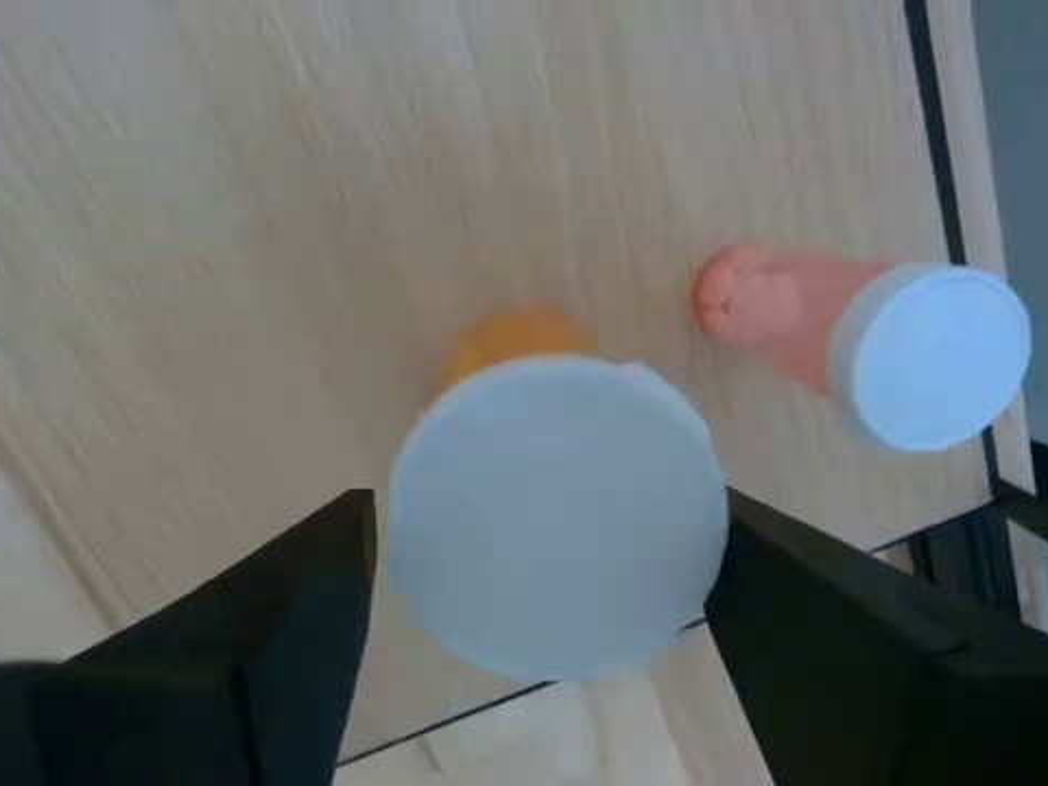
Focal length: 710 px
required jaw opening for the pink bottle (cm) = 2.6
